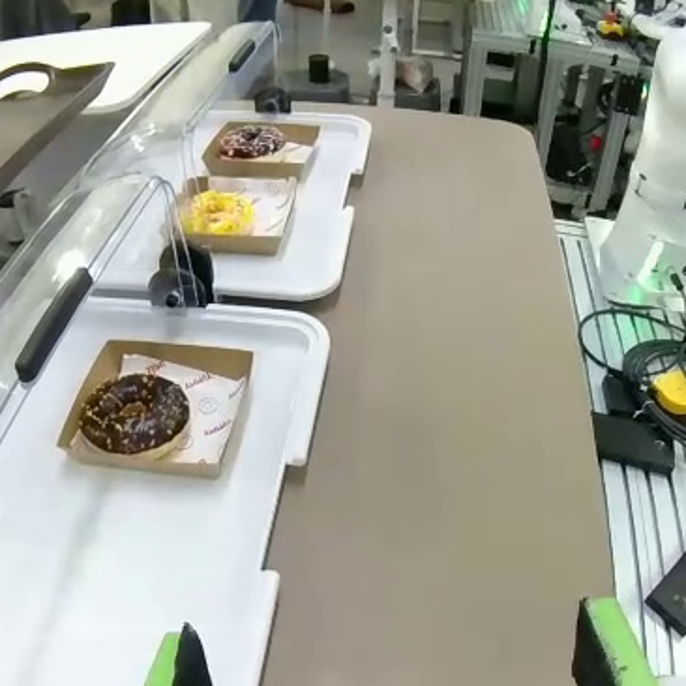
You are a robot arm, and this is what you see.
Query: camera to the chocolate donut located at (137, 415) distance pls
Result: 54.9 centimetres
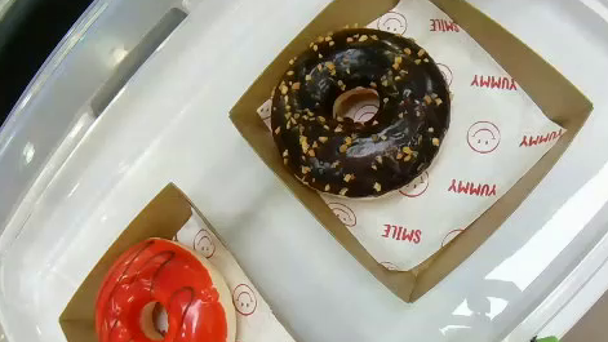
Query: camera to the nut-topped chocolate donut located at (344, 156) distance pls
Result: 21.7 centimetres
